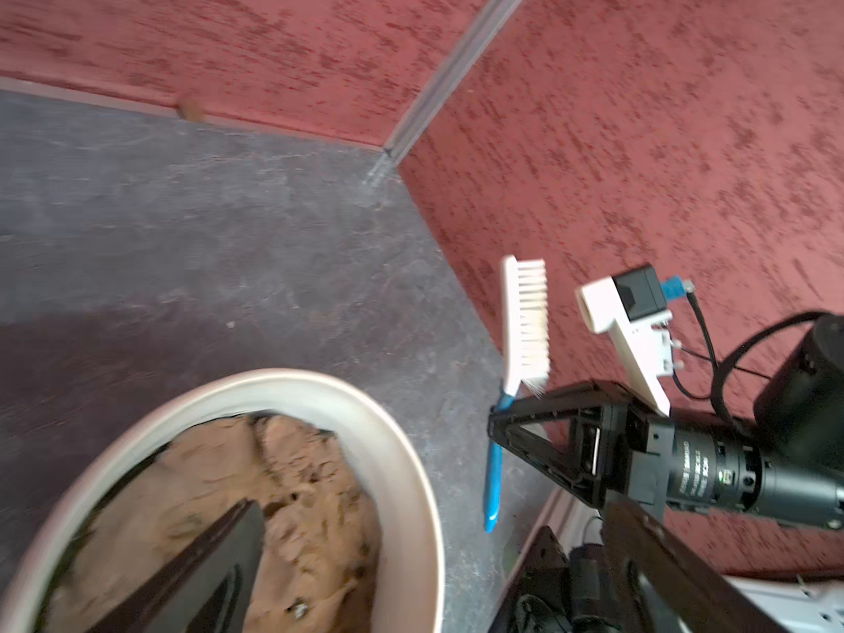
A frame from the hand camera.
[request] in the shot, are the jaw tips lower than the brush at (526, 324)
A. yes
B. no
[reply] A.
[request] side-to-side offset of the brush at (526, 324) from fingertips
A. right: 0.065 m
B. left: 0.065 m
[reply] A.
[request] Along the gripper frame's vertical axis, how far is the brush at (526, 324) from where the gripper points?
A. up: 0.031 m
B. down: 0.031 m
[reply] B.
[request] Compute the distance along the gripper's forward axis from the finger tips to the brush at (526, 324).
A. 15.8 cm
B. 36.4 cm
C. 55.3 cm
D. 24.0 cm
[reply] A.
